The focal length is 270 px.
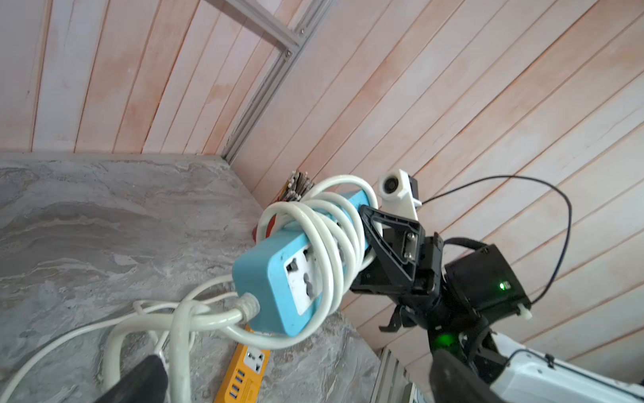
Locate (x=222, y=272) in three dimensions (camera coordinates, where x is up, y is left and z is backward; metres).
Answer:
(-0.136, 0.204, -0.521)

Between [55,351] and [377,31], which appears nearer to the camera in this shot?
[55,351]

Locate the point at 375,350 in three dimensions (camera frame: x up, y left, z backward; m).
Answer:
(-0.400, -0.147, -0.767)

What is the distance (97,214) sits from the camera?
417mm

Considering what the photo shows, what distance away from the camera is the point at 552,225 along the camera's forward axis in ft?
1.967

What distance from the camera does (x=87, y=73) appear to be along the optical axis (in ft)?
1.374

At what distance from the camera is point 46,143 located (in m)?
0.433

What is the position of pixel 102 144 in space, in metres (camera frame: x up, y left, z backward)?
(0.110, 0.456, -0.517)

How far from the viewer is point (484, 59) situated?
609 mm

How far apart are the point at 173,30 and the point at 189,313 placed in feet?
1.798

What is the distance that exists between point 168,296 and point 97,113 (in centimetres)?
35.2

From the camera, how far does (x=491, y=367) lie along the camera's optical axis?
312 millimetres

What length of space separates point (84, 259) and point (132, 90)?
31.3cm

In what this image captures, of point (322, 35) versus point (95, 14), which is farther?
point (322, 35)

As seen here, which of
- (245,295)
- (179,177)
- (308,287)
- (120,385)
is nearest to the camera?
(120,385)

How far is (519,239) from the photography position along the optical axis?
62.4 cm

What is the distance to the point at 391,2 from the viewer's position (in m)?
0.649

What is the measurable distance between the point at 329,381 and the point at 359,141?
531 mm

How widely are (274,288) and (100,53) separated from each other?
51.2 centimetres

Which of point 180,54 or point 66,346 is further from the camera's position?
point 180,54

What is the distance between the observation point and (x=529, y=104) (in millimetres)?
592

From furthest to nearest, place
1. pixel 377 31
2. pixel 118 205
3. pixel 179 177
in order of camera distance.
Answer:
pixel 377 31
pixel 179 177
pixel 118 205

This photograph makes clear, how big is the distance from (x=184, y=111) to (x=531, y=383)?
0.755 m
